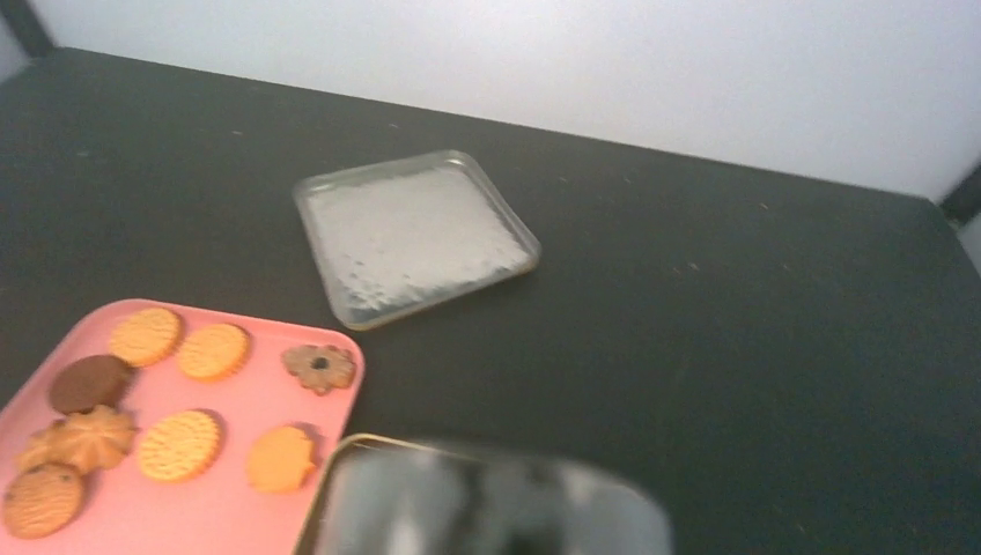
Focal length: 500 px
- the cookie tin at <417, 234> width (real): 18.7 cm
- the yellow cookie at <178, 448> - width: 5.0 cm
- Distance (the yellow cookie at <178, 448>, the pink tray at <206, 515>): 4.7 cm
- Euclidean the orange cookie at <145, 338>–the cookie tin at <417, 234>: 22.8 cm
